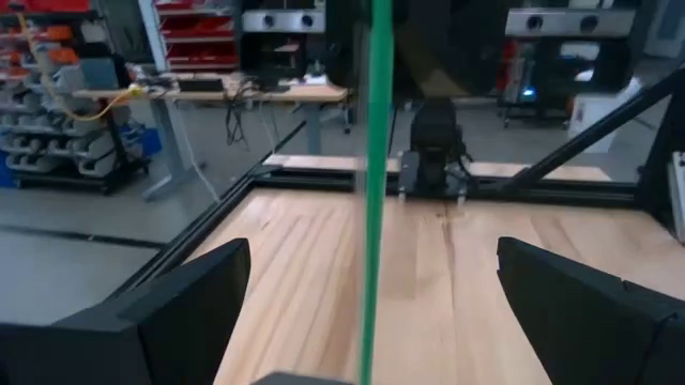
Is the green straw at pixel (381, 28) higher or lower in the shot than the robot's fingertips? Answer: The green straw at pixel (381, 28) is higher in the shot.
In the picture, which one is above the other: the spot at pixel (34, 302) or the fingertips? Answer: In the picture, the fingertips are above the spot at pixel (34, 302).
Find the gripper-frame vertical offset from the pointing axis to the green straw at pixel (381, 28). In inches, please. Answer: Move 2.6 inches up.
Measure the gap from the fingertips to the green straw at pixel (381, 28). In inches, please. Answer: The gap is 2.6 inches.
